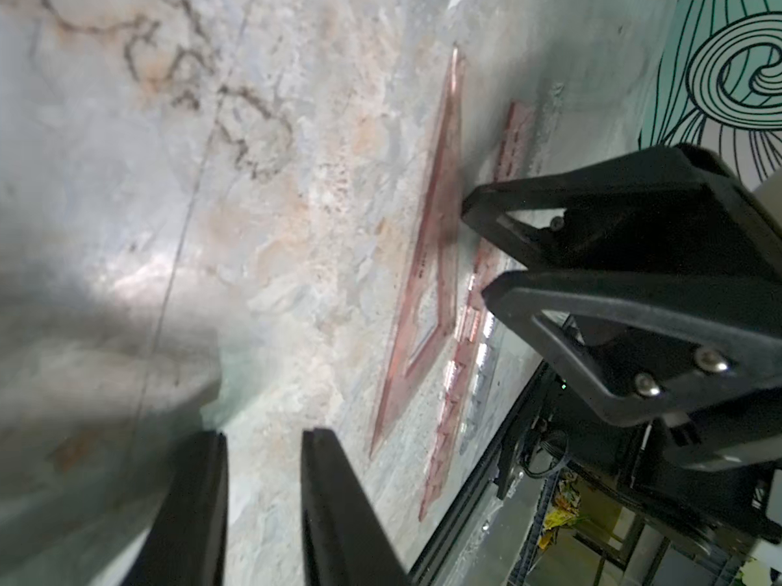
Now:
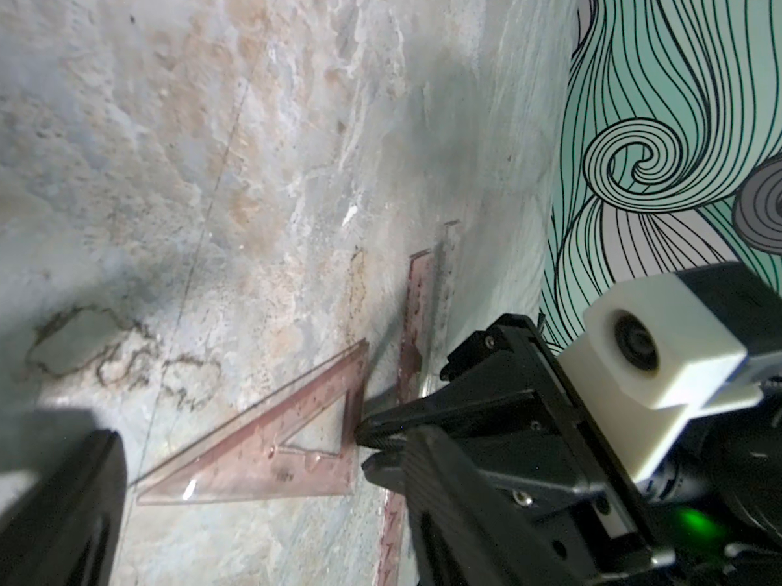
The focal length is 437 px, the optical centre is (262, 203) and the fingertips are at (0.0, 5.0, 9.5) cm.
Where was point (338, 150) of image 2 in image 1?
out of view
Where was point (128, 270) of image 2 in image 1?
out of view
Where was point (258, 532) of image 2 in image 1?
[319, 372]
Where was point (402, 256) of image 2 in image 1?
[502, 93]
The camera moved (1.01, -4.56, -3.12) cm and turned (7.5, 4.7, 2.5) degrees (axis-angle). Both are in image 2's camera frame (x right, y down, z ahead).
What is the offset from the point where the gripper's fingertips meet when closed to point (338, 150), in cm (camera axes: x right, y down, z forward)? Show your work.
Match in image 1: out of view, so can't triangulate
Depth by eye ≈ 15.8 cm
Right of the camera = (x − centre x) × depth ÷ focal length = (338 − 262) × 15.8 ÷ 437 = 2.7 cm
Down from the camera = (y − centre y) × depth ÷ focal length = (150 − 203) × 15.8 ÷ 437 = -1.9 cm
Offset = (right, down, depth) − fingertips = (2.7, -1.9, 15.8) − (0.0, 5.0, 9.5) = (2.7, -6.9, 6.3) cm
Is that point where the fingertips would close? no
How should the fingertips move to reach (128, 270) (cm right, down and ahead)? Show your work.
Match in image 1: out of view, so can't triangulate
Depth by eye ≈ 9.8 cm
Right of the camera = (x − centre x) × depth ÷ focal length = (128 − 262) × 9.8 ÷ 437 = -3.0 cm
Down from the camera = (y − centre y) × depth ÷ focal length = (270 − 203) × 9.8 ÷ 437 = 1.5 cm
Offset = (right, down, depth) − fingertips = (-3.0, 1.5, 9.8) − (0.0, 5.0, 9.5) = (-3.0, -3.5, 0.3) cm
Is that point where the fingertips would close? no
